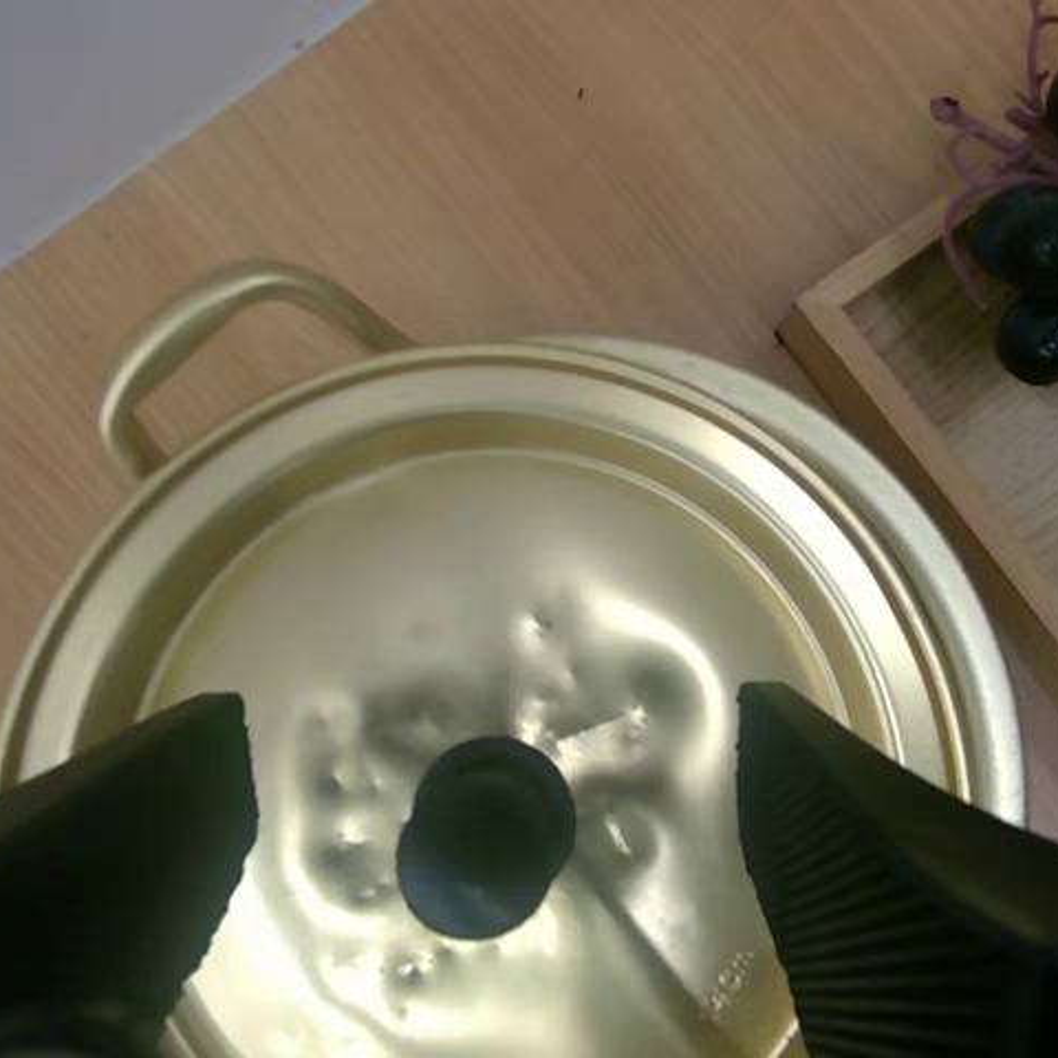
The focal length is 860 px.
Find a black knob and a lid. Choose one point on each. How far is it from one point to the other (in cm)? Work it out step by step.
Black knob: pixel (486, 832), depth ~ 12.5 cm
Lid: pixel (600, 596), depth ~ 15.8 cm
Difference in the image plane ~ 3.6 cm
Depth difference = 15.8 - 12.5 = 3.3 cm
Distance = sqrt(difference in the image plane**2 + depth difference**2) = sqrt(3.6**2 + 3.3**2) = 4.9 cm
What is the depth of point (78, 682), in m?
0.150
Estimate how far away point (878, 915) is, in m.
0.072
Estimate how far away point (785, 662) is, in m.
0.157
